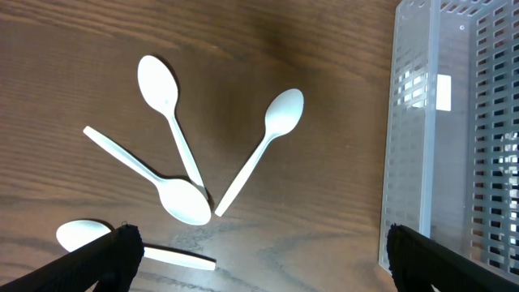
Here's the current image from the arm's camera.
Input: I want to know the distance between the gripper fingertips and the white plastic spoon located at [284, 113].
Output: 22.1 cm
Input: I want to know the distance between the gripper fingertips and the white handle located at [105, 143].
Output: 25.7 cm
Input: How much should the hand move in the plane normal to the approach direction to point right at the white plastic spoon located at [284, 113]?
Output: 2.6 cm right and 2.8 cm down
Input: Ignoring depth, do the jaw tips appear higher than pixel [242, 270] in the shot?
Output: yes
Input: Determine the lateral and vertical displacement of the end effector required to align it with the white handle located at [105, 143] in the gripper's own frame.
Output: 16.9 cm left and 5.0 cm down
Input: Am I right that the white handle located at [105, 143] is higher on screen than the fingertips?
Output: yes
